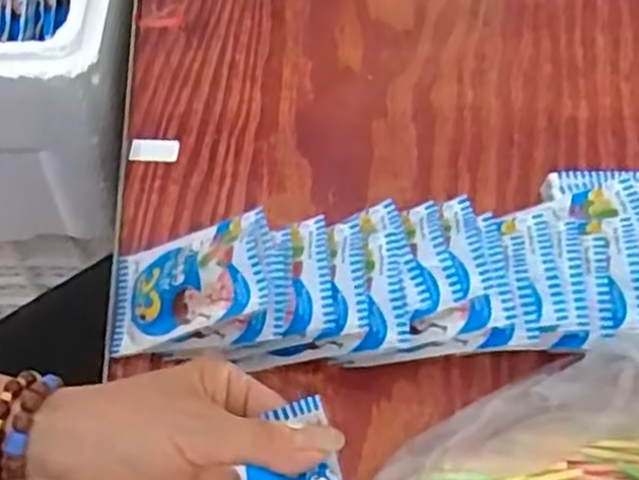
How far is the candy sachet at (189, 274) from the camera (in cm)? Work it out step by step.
Opposite edges: (110, 355), (260, 209)
Real span ≈ 11.9 cm
Span in pixels = sqrt((260 - 110)^2 + (355 - 209)^2) = 209 px
Focal length ≈ 790 px
Depth = focal length * real span / span in pixels = 790 * 11.9 / 209 = 45.0 cm
